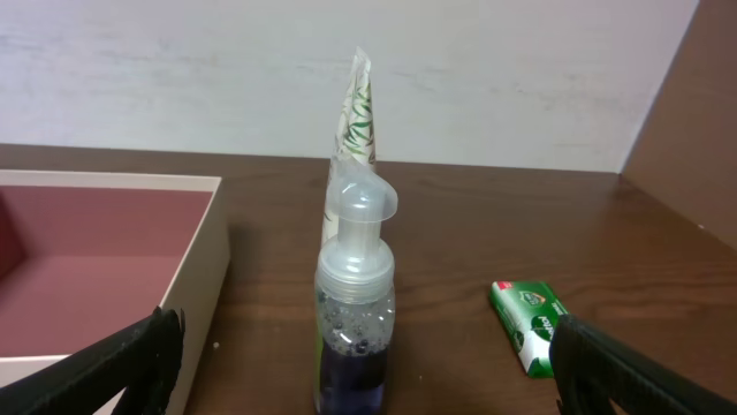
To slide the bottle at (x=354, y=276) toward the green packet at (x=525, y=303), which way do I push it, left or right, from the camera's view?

right

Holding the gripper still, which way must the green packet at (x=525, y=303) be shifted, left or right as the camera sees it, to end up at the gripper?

left

